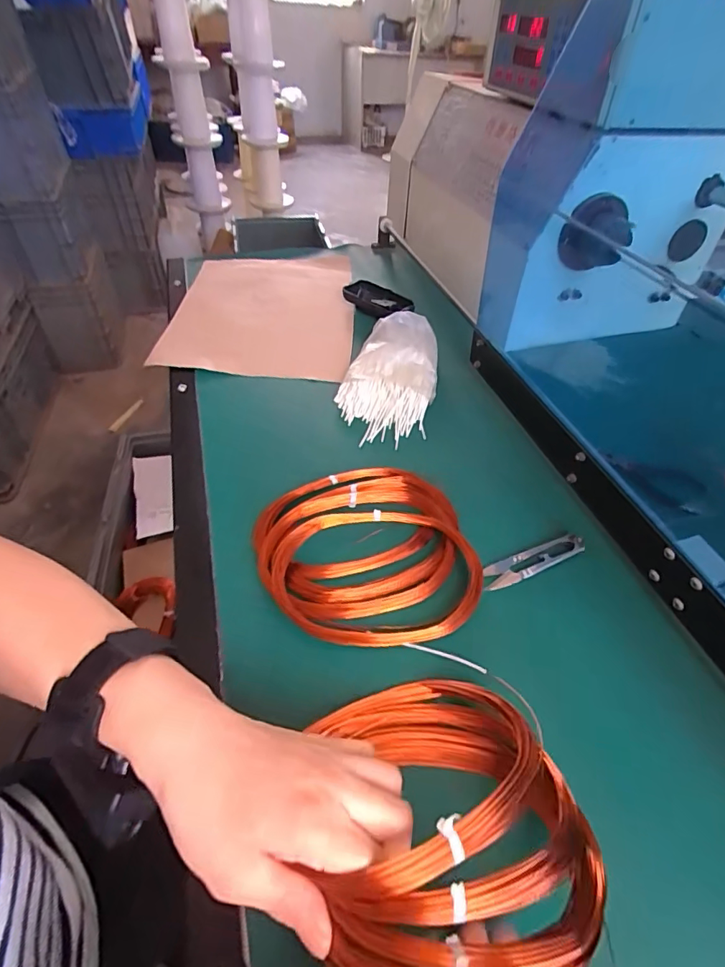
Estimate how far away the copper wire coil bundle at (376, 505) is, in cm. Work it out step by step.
Endpoints: (256, 566), (482, 566)
Real size: about 18.9 cm
Apparent size = 482 - 256 = 226 px
Focal length: about 480 px
Depth = focal length * real size / apparent size = 480 * 18.9 / 226 = 40.1 cm
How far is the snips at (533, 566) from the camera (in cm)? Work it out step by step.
Endpoints: (484, 583), (583, 540)
Real size: about 9.2 cm
Apparent size = sqrt((583 - 484)^2 + (583 - 540)^2) = 108 px
Depth = focal length * real size / apparent size = 480 * 9.2 / 108 = 40.9 cm
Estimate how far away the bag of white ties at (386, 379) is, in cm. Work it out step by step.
Endpoints: (396, 312), (396, 448)
Real size: about 16.2 cm
Apparent size = 448 - 312 = 136 px
Depth = focal length * real size / apparent size = 480 * 16.2 / 136 = 57.2 cm
